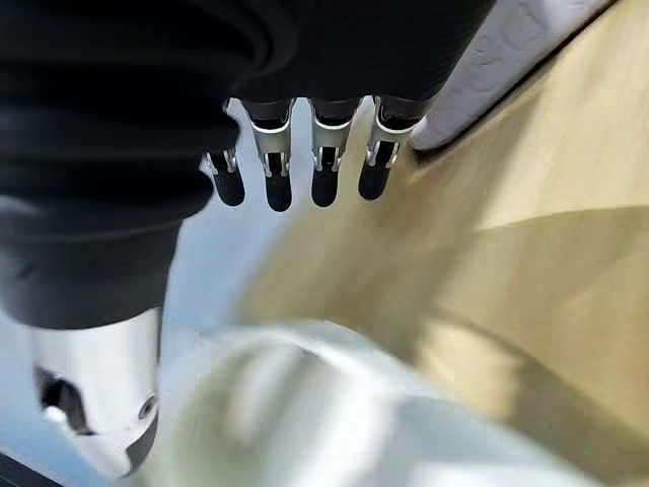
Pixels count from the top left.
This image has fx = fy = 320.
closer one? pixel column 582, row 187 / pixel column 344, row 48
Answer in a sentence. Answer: Pixel column 344, row 48 is closer.
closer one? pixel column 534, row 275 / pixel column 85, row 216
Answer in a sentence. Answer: Pixel column 85, row 216 is closer.
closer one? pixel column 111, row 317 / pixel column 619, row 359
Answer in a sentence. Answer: Pixel column 111, row 317 is closer.
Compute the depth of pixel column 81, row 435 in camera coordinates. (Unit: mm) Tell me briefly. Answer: 65 mm.
